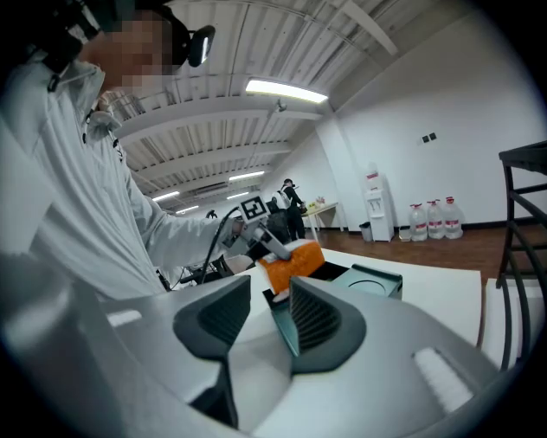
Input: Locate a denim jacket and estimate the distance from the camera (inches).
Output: I don't see the denim jacket anywhere in the frame.
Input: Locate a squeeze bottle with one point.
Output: I can't find the squeeze bottle in this picture.
